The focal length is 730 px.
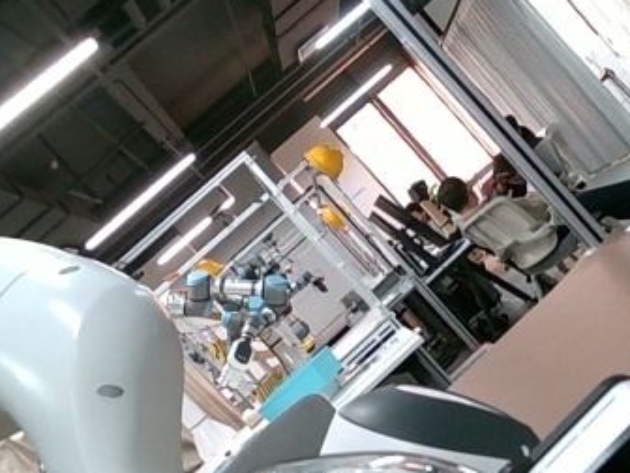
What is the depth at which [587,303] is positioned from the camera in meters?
1.111

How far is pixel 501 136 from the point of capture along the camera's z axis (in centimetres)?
137.9

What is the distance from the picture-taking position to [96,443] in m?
0.366

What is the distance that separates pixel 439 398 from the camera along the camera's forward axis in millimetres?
256

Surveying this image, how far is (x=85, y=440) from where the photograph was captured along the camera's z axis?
0.366 metres

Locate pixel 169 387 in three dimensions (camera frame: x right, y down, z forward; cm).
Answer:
(-7.6, 8.1, 39.5)

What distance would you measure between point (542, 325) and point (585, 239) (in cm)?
26.1

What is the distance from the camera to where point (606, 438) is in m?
0.165

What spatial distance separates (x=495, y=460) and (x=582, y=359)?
2.455ft

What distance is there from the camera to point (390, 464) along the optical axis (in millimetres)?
137

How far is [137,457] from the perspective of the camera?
37.0 cm

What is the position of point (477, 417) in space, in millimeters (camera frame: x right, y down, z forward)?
(57, 64, 246)

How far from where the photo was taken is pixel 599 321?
0.989m

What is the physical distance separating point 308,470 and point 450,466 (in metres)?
0.028

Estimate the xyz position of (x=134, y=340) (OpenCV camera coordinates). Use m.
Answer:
(-0.092, 0.054, 0.389)
